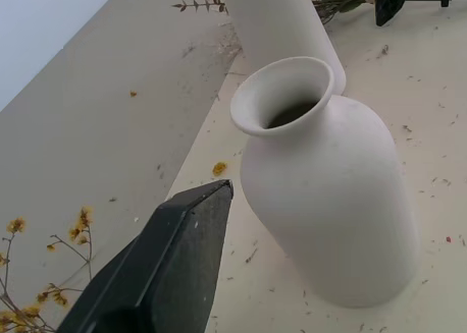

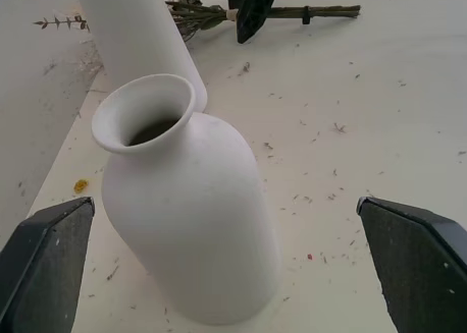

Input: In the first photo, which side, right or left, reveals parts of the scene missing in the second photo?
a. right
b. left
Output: b
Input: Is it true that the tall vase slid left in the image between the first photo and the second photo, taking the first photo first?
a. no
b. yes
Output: b
